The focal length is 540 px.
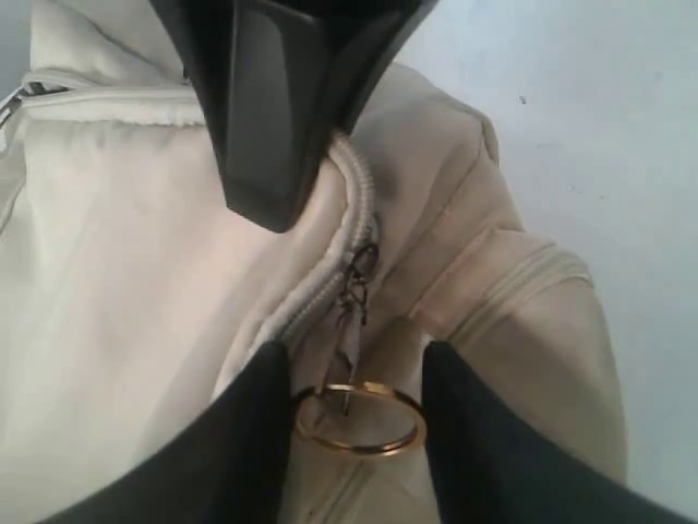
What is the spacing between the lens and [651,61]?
1.194ft

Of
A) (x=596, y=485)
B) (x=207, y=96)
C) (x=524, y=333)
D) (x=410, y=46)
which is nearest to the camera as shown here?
(x=596, y=485)

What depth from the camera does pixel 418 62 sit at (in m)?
0.43

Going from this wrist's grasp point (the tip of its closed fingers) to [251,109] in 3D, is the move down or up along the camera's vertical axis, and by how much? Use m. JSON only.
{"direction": "up", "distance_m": 0.059}

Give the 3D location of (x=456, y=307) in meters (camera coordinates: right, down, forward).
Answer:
(0.034, 0.021, 0.165)

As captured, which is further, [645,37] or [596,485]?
[645,37]

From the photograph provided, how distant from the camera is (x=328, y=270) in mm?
136

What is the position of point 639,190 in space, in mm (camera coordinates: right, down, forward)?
(170, -28, 316)

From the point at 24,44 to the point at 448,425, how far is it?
2.031 ft

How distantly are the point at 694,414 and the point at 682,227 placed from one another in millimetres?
102

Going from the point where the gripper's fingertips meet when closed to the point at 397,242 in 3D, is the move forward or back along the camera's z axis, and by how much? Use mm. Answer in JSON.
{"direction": "forward", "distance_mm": 37}

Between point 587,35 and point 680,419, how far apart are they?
0.27 meters

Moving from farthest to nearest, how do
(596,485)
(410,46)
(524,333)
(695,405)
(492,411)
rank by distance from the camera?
(410,46) → (695,405) → (524,333) → (492,411) → (596,485)

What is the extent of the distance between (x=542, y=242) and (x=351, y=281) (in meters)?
0.07

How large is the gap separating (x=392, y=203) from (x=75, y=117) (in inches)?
5.84

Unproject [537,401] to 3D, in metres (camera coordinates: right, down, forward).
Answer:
(0.059, 0.051, 0.168)

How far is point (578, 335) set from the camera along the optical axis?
0.571ft

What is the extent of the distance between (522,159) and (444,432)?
28.2 cm

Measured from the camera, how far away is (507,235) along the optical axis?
0.588 feet

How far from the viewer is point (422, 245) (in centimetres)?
17.0

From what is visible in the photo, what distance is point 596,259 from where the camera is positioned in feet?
0.99

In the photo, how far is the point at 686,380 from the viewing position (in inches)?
10.12

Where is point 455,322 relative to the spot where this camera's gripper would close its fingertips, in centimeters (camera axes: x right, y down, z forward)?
(3.1, -0.6, 4.3)

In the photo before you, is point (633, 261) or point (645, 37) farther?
point (645, 37)

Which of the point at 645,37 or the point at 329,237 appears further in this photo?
the point at 645,37

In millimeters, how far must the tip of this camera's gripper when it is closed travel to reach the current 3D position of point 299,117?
59

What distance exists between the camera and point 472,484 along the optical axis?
0.07 m
